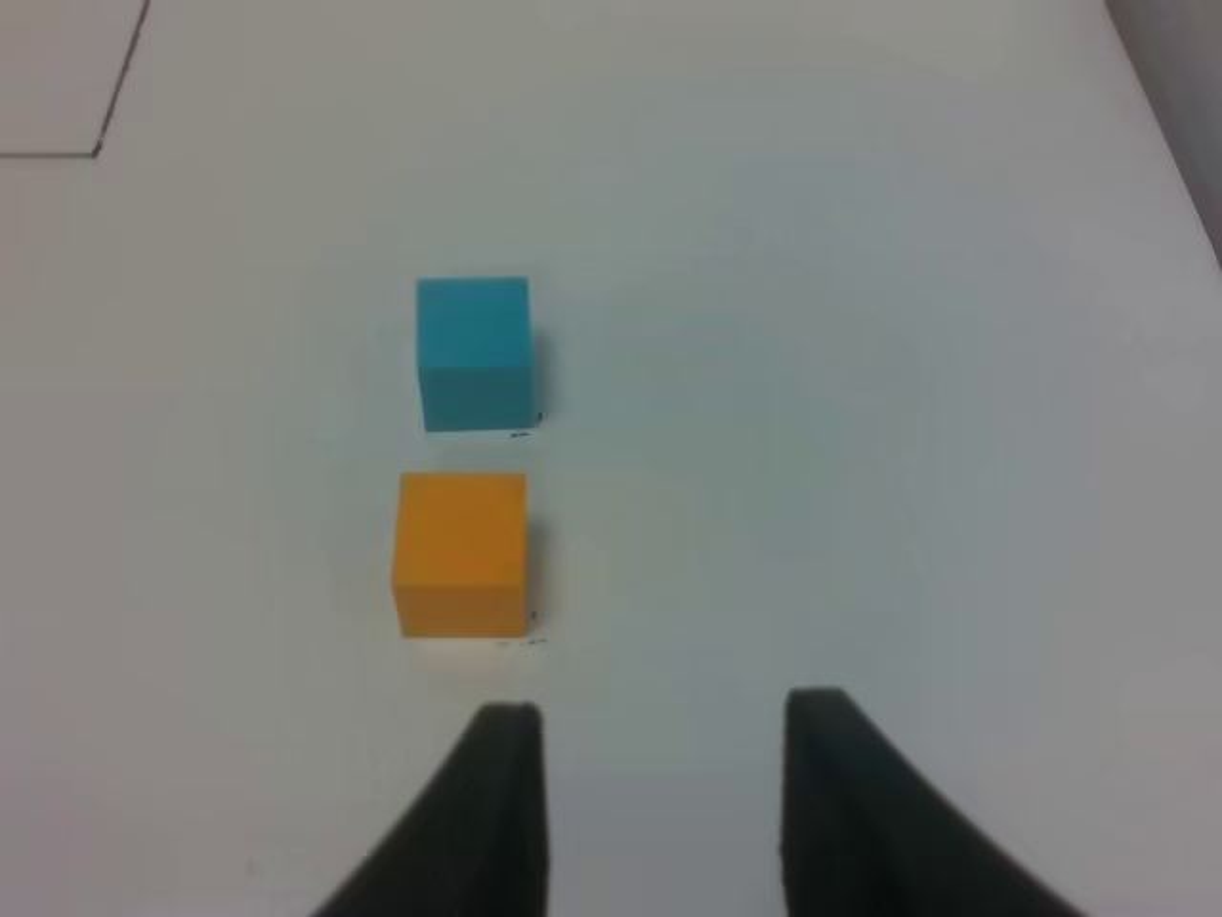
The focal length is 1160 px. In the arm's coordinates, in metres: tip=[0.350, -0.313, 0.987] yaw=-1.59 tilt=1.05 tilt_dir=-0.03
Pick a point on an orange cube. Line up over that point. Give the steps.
Orange cube: pixel (461, 545)
Where the gripper would land: below the image
Error right in the image ≈ -0.040 m
Error up in the image ≈ 0.151 m
Image right, in the arm's axes = (cos(yaw), sin(yaw)) = (cos(-1.59), sin(-1.59)) = (-0.019, -1.000)
Image up, in the arm's axes = (-sin(yaw), cos(yaw)) = (1.000, -0.019)
Move = error right × image right + error up × image up = -0.040 × (-0.019, -1.000) + 0.151 × (1.000, -0.019) = (0.152, 0.037) m
New position = tip + move = (0.350, -0.313) + (0.152, 0.037) = (0.502, -0.276) m
Length of the move = √(0.152² + 0.037²) = 0.156 m
Lined up to begin with (within 0.02 m)? 0.156 ≥ 0.02, so no
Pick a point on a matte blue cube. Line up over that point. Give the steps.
Matte blue cube: pixel (472, 323)
Where the gripper would land: below the image
Error right in the image ≈ -0.042 m
Error up in the image ≈ 0.242 m
Image right, in the arm's axes = (cos(yaw), sin(yaw)) = (cos(-1.59), sin(-1.59)) = (-0.019, -1.000)
Image up, in the arm's axes = (-sin(yaw), cos(yaw)) = (1.000, -0.019)
Move = error right × image right + error up × image up = -0.042 × (-0.019, -1.000) + 0.242 × (1.000, -0.019) = (0.243, 0.037) m
New position = tip + move = (0.350, -0.313) + (0.243, 0.037) = (0.593, -0.276) m
Length of the move = √(0.243² + 0.037²) = 0.246 m
Lined up to begin with (within 0.02 m)? 0.246 ≥ 0.02, so no
